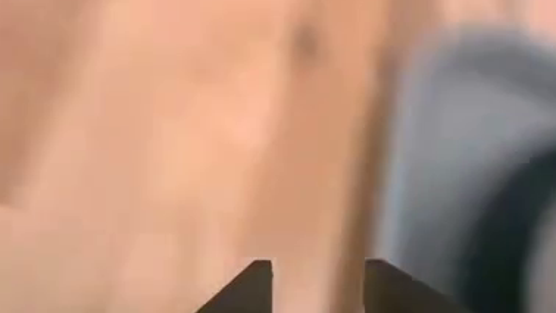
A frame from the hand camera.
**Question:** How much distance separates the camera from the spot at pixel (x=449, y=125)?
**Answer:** Approximately 24.3 centimetres.

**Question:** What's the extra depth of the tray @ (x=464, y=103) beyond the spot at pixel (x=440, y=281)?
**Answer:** About 4.0 centimetres further away.

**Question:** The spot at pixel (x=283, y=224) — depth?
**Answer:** 20.3 centimetres or so.

